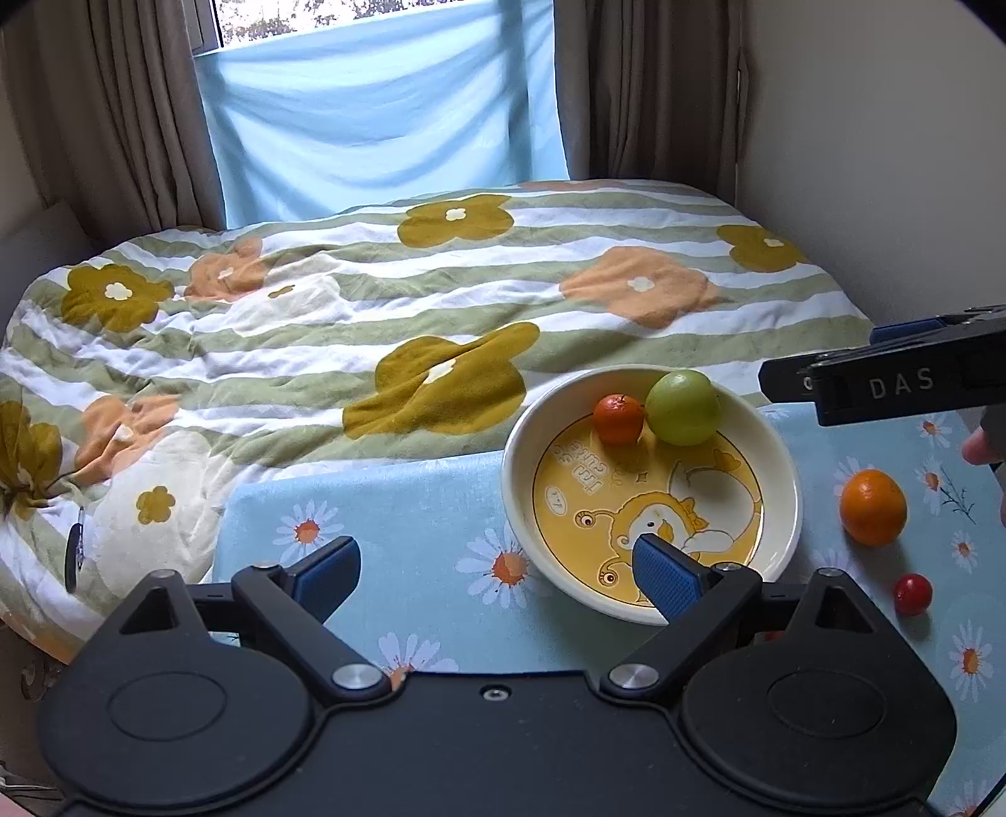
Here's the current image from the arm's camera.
- Please work out how wide the cherry tomato @ (620, 415) is. Use cm. Round it. Use a full sentence.
- In reality, the cherry tomato @ (620, 415) is 4cm wide.
- Which object lies further away from the lens, the cherry tomato @ (620, 415) or the daisy cloth? Use a full sentence.
- Of the cherry tomato @ (620, 415) and the daisy cloth, the one sitting further away is the cherry tomato.
